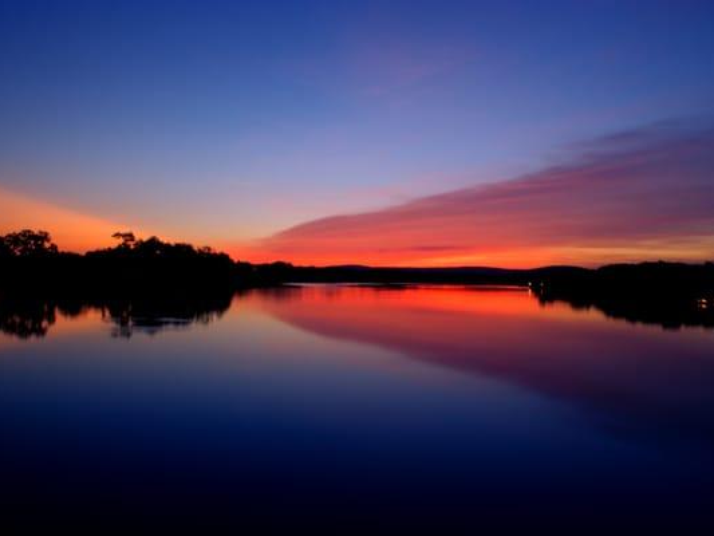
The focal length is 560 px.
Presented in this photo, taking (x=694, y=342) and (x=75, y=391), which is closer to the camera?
(x=75, y=391)

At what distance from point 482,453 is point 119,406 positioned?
1037cm

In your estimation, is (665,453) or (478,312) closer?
(665,453)

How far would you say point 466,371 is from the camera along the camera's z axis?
22886mm

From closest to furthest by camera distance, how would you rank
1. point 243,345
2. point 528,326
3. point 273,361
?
point 273,361 → point 243,345 → point 528,326

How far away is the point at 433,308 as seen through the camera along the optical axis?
211 ft

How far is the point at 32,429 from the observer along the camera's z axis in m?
13.6

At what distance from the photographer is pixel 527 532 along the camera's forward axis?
27.7 ft

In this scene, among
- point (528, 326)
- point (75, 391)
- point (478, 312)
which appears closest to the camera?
point (75, 391)

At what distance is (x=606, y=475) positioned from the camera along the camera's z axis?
35.9 ft

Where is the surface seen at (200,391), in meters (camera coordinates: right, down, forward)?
(-5.14, 4.08, 18.44)

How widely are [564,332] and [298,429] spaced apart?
97.8 feet

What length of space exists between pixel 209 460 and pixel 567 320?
4350 cm

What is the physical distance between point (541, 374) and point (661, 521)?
14275 mm

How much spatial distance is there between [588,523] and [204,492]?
6.41 meters

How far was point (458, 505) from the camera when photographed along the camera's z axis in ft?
30.7

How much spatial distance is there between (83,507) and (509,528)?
6766 millimetres

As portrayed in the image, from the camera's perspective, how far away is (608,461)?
11792mm

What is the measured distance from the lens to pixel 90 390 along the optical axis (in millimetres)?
18332

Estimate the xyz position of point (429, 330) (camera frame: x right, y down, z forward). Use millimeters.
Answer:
(5184, 4472, 39640)

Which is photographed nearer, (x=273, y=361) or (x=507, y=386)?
(x=507, y=386)

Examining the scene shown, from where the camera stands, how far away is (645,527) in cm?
860

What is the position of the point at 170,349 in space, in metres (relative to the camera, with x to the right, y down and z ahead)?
(-9.17, 4.01, 27.74)
